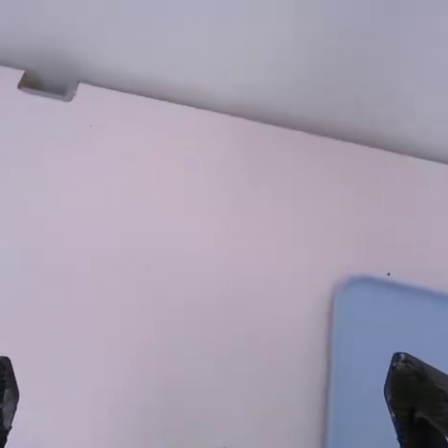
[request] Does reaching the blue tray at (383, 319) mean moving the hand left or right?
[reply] right
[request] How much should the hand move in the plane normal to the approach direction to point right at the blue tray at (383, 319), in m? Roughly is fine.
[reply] right 0.18 m / down 0.16 m
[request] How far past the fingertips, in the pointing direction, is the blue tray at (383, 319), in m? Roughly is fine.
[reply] 0.23 m
